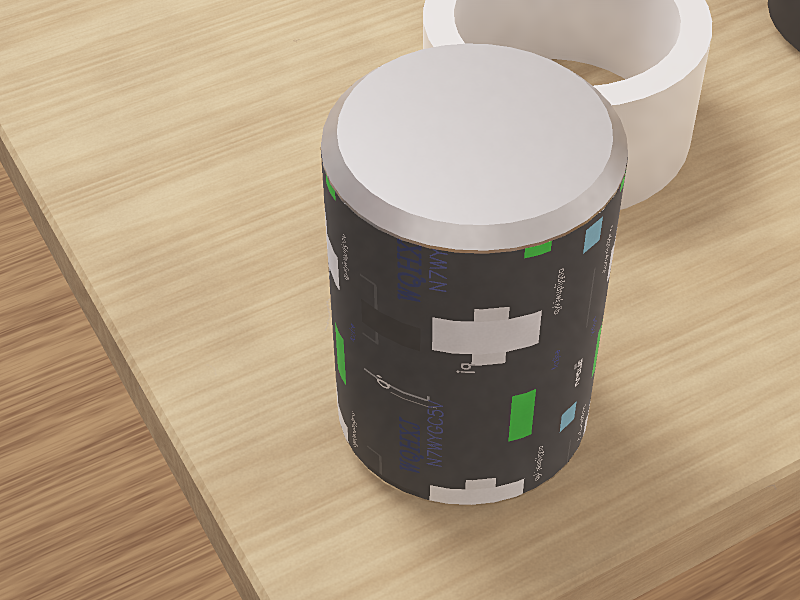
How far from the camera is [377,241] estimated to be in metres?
0.32

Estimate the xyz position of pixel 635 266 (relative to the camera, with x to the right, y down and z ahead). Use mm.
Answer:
(77, -11, 450)

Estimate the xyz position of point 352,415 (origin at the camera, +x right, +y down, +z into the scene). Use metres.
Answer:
(-0.013, 0.032, 0.381)

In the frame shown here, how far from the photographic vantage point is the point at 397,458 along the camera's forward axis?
0.38 meters

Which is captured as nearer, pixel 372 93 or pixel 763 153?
pixel 372 93

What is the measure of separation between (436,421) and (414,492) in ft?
0.12

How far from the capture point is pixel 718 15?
0.54m

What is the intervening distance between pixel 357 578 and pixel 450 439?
0.156 feet

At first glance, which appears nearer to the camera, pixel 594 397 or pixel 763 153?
pixel 594 397

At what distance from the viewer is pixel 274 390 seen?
0.42 m

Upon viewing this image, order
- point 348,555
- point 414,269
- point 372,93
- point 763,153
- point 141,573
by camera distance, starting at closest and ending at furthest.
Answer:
point 414,269 < point 372,93 < point 348,555 < point 763,153 < point 141,573

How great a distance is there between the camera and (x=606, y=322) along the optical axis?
1.424ft

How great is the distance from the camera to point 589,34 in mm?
512

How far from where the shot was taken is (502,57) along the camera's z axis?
348 millimetres

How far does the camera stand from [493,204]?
31.2 centimetres

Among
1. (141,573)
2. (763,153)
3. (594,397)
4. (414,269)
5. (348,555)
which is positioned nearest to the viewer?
(414,269)

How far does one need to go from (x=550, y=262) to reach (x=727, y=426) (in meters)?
0.12

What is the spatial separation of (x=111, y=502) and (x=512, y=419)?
4.001 feet

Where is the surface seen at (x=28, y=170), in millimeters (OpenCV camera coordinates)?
(-131, -45, 483)

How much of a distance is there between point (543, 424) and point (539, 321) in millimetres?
44

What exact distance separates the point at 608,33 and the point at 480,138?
0.20 meters

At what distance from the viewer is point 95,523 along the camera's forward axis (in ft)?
4.89
